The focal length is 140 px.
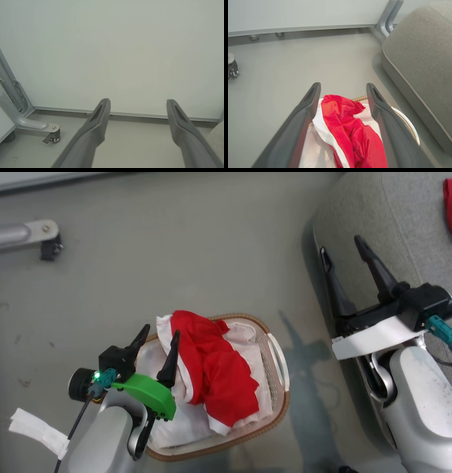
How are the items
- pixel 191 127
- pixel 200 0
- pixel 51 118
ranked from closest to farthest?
pixel 191 127 → pixel 200 0 → pixel 51 118

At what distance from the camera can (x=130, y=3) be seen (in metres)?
0.424

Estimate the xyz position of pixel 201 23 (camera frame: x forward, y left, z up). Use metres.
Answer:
(0.393, -0.265, 0.182)

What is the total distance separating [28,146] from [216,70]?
33.00 inches

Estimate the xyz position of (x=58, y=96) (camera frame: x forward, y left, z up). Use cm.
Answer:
(71.5, 25.4, -6.1)

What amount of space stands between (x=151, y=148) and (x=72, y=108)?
42.3 centimetres

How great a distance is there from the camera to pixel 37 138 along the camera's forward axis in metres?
0.712

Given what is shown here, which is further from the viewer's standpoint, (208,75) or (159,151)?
(159,151)

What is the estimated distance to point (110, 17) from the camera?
0.462m

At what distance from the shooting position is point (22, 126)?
0.673 metres

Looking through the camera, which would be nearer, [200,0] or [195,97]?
[200,0]

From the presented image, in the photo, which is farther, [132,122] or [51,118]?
[51,118]

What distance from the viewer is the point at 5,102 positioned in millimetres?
625

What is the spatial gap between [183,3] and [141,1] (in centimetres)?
12.0

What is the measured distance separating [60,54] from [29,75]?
0.701 feet

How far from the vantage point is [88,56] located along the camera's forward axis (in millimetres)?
557

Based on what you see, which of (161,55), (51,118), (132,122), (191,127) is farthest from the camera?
(51,118)

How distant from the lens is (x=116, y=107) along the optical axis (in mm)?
652

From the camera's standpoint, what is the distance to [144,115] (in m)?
0.635

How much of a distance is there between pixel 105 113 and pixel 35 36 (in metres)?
0.583

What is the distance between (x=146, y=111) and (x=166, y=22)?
1.212ft

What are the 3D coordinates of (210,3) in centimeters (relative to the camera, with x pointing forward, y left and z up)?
(36.3, -27.4, 22.8)

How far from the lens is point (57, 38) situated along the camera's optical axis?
1.817 feet
